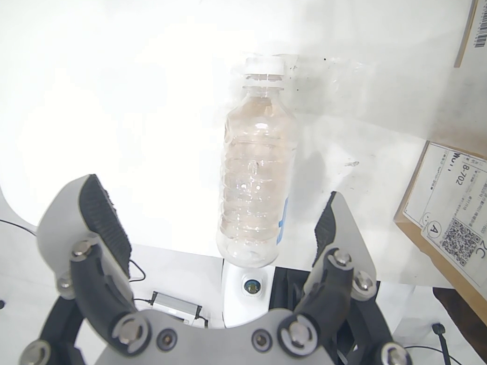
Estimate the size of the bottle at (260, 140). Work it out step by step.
Physical size ~ 17.8 cm
Opposite edges: (248, 267), (268, 57)
Size in pixels = sqrt((268 - 248)**2 + (267 - 57)**2) = 211 px
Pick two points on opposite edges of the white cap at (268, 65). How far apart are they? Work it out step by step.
Physical size ~ 2.8 cm
Opposite edges: (245, 64), (285, 66)
Size in pixels = sqrt((285 - 245)**2 + (66 - 64)**2) = 40 px
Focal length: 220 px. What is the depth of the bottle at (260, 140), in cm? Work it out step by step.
Distance = focal length * physical size / size in pixels = 220 * 17.8 / 211 = 18.6 cm
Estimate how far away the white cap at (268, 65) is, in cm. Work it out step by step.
Distance = focal length * physical size / size in pixels = 220 * 2.8 / 40 = 15.4 cm
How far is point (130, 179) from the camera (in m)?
0.26
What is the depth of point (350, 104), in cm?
19.7
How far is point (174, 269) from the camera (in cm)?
120.8
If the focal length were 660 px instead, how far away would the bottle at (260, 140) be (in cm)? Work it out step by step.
Distance = focal length * physical size / size in pixels = 660 * 17.8 / 211 = 55.7 cm
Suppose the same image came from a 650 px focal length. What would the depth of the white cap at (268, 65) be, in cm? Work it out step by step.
Distance = focal length * physical size / size in pixels = 650 * 2.8 / 40 = 45.5 cm
